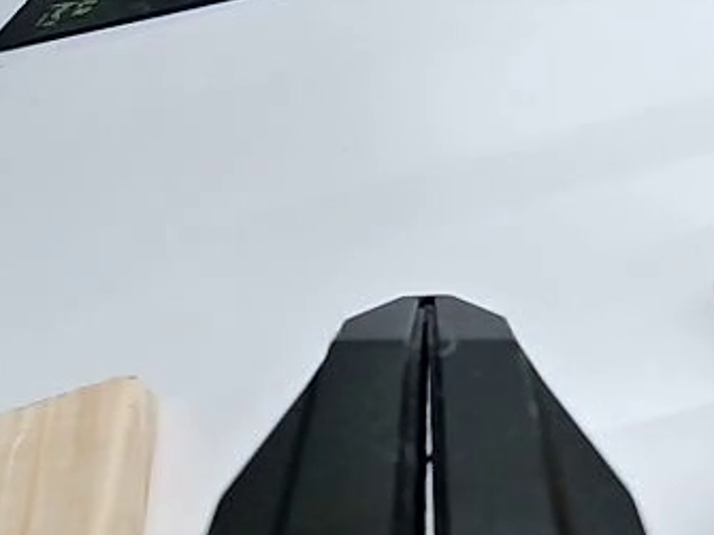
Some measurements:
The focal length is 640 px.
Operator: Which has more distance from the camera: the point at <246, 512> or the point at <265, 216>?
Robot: the point at <265, 216>
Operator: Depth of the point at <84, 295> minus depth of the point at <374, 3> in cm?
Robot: -13.6 centimeters
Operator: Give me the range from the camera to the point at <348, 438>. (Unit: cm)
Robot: 6.8 centimeters
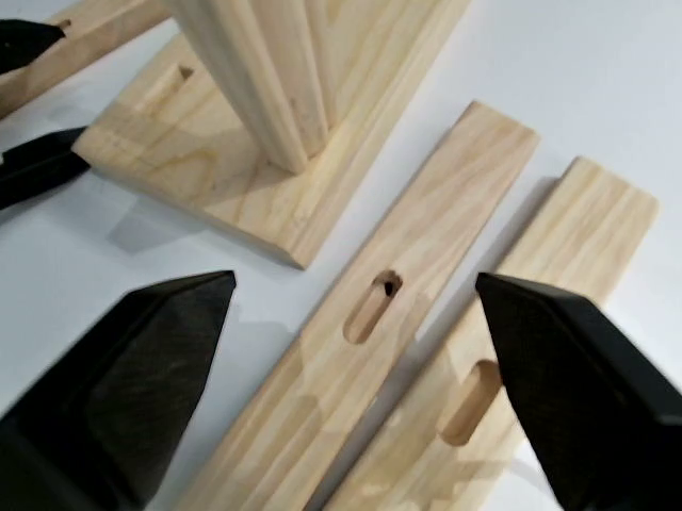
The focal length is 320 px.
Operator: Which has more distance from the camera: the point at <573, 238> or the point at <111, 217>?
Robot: the point at <111, 217>
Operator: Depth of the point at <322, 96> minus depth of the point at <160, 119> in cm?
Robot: -3.8 centimeters
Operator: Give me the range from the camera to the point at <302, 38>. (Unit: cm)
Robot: 9.3 centimeters
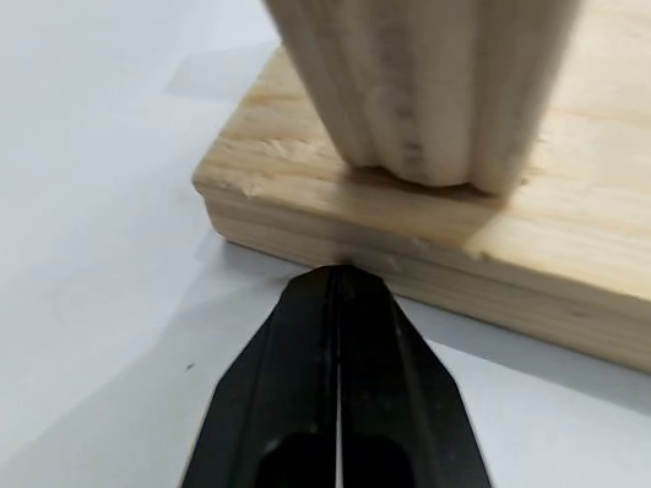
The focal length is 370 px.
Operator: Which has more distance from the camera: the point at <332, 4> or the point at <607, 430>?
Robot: the point at <607, 430>
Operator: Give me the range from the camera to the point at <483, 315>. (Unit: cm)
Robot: 8.4 centimeters
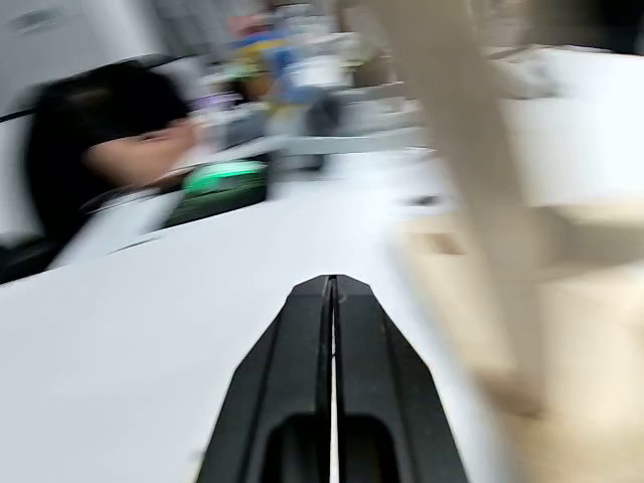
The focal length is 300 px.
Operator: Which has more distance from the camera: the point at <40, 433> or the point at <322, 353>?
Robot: the point at <40, 433>
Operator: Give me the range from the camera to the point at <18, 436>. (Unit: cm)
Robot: 25.4 centimeters
